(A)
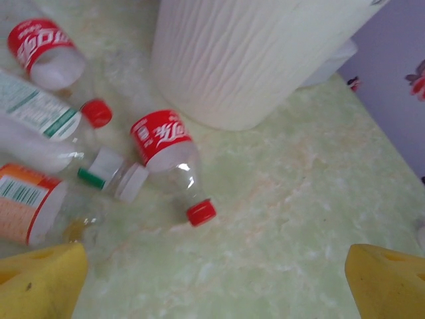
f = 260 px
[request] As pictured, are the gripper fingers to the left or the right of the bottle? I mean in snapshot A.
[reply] right
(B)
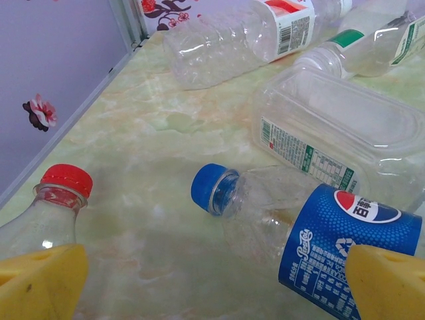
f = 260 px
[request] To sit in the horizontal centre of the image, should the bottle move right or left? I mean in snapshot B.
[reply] left
